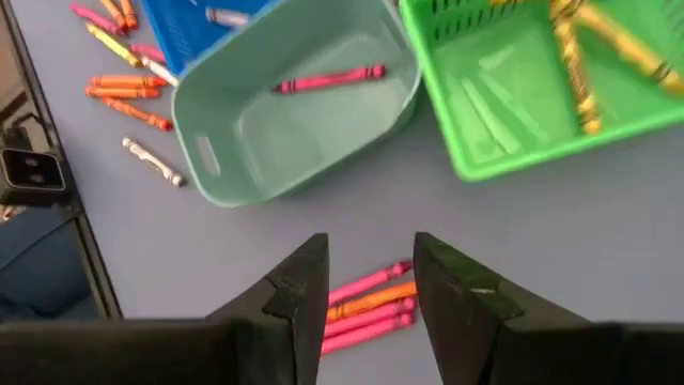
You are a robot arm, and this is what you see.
Q: In this photo, with respect to the blue tray at 186,33, does the green tray at 497,86 appear left or right?
A: right
Q: As seen in this image, should the gripper go up or down to move toward the green tray at 497,86?
A: up
